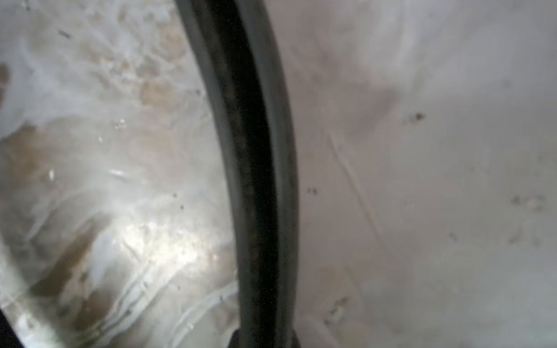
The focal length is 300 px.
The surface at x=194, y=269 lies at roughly 94 mm from the camera.
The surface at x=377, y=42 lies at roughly 76 mm from the camera.
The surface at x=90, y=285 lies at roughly 98 mm from the camera.
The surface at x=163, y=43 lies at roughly 80 mm from the camera.
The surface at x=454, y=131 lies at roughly 80 mm from the camera.
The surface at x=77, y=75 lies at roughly 83 mm from the camera.
